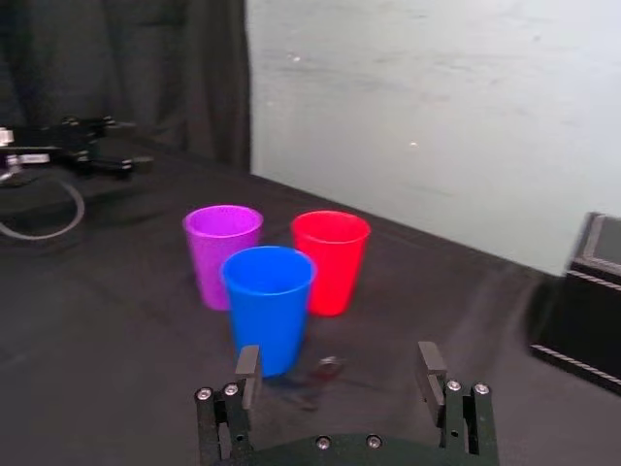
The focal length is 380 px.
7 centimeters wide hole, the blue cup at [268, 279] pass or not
yes

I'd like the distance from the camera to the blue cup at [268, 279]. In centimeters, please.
about 30.3 centimeters

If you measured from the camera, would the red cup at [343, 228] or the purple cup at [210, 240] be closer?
the purple cup

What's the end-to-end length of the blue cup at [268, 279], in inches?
about 3.8 inches

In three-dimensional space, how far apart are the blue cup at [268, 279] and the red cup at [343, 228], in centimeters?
about 9.6 centimeters

